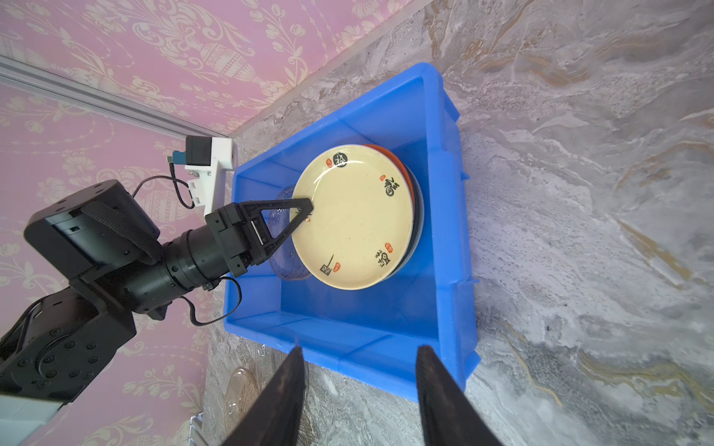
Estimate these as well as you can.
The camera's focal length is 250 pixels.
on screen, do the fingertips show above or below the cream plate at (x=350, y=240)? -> below
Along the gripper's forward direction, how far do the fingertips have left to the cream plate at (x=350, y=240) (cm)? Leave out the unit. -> 19.8
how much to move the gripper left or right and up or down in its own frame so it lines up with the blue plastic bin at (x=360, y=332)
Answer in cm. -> right: 0.3 / down: 16.5
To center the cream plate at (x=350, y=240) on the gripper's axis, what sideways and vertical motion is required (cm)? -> left: 1.0 / down: 7.0
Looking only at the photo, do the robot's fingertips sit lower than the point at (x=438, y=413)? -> no
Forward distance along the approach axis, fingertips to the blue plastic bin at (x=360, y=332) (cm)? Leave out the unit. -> 15.4
